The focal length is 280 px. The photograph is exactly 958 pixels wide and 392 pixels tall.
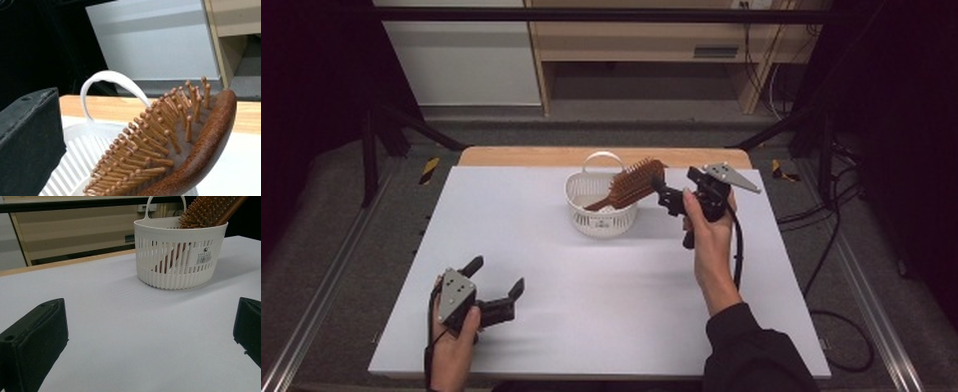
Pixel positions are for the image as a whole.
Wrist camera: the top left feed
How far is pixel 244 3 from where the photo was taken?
47.84 inches

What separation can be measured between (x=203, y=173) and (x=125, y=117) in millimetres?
372

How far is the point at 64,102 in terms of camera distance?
66.3 cm

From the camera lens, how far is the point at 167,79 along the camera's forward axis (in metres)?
1.70

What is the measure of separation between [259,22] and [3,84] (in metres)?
1.29

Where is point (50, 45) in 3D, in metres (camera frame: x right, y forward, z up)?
(-0.440, 1.583, 0.296)

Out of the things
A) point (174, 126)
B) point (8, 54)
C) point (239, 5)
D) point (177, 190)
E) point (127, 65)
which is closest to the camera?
point (177, 190)

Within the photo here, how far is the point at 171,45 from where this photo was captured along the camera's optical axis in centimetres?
153.0

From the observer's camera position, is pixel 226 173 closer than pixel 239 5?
Yes

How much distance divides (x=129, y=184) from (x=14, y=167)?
86 mm

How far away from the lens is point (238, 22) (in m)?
1.29

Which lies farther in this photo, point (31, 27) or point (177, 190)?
point (31, 27)

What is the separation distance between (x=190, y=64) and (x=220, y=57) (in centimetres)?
18.0

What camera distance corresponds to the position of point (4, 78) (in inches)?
57.11

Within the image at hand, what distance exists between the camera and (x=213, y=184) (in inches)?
11.68

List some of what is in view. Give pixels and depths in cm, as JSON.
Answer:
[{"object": "brush", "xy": [167, 152], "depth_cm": 14.0}]

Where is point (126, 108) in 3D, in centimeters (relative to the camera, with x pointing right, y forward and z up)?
(-0.5, 52.2, -2.0)

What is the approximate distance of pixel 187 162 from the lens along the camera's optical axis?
0.13m
